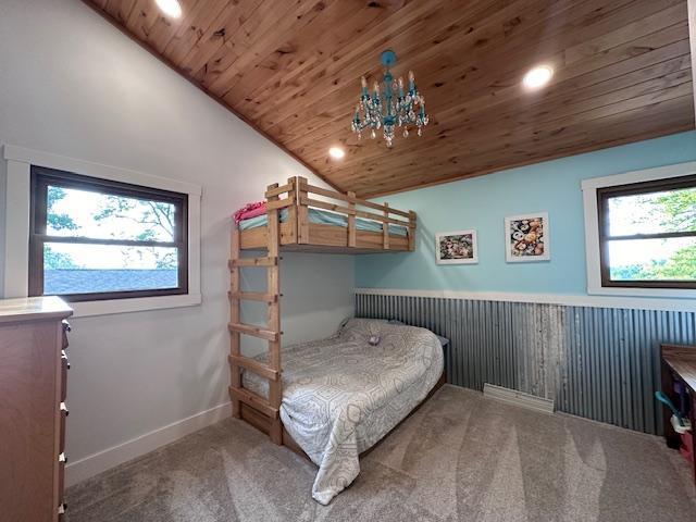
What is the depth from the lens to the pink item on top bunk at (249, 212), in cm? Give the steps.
Opposite edges: (232, 217), (266, 204)
Physical size across the view ~ 33.9 cm
Apparent size = sqrt((266 - 232)**2 + (217 - 204)**2) = 36 px
Focal length ~ 280 px
Depth = focal length * physical size / apparent size = 280 * 33.9 / 36 = 263.7 cm
